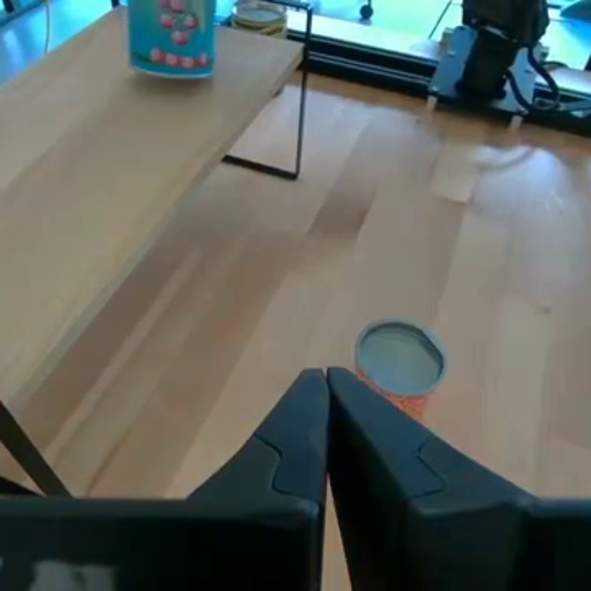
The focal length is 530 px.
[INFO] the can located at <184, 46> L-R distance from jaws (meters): 0.075 left
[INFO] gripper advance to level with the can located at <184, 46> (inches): 13.2
